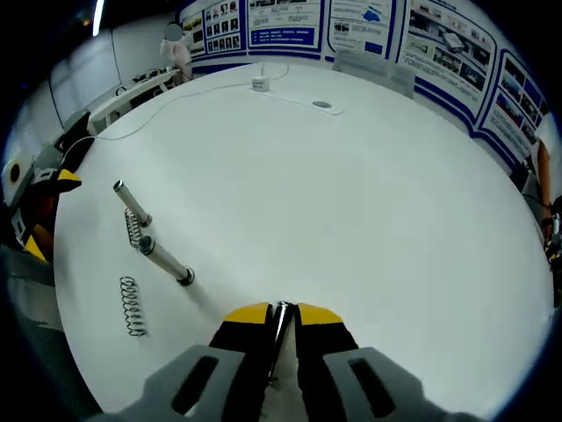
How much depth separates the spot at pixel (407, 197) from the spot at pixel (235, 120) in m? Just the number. 0.095
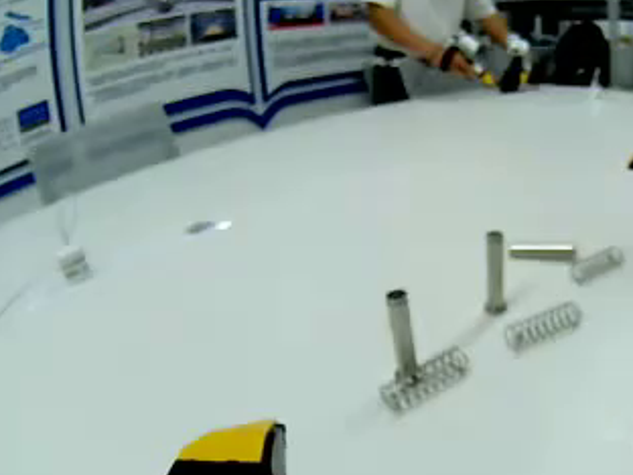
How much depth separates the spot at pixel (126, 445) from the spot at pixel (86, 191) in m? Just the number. 0.708
